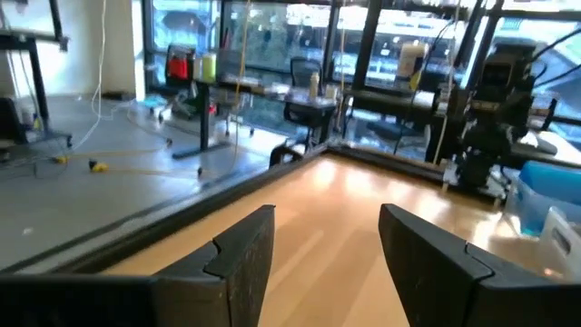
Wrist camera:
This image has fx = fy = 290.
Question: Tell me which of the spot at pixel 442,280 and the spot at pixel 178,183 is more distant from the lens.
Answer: The spot at pixel 178,183 is more distant.

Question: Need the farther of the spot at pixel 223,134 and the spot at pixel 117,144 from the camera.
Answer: The spot at pixel 223,134 is the more distant one.

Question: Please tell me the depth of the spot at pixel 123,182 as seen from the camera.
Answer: Close to 225 cm.

